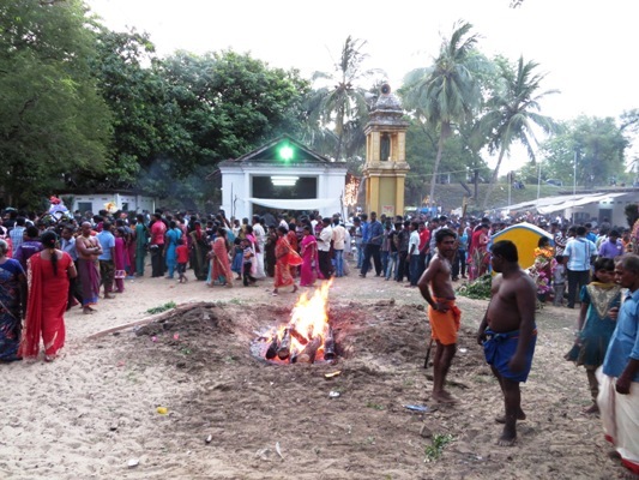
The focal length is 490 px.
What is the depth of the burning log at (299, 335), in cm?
735.5
